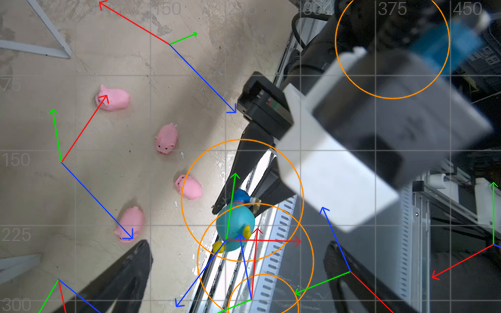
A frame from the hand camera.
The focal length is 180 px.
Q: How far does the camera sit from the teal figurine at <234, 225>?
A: About 0.120 m.
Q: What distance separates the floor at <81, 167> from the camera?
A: The floor at <81, 167> sits about 0.264 m away.
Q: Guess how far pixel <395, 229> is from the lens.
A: I'd estimate 0.471 m.
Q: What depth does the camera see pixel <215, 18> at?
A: Maybe 0.404 m.
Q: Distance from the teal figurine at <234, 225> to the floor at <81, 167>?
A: About 0.276 m apart.
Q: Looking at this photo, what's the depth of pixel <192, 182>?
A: Approximately 0.290 m.
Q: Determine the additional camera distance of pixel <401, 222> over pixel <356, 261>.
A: 0.403 m behind.
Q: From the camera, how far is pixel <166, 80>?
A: Its depth is about 0.335 m.
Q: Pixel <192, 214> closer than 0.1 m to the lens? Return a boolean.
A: False
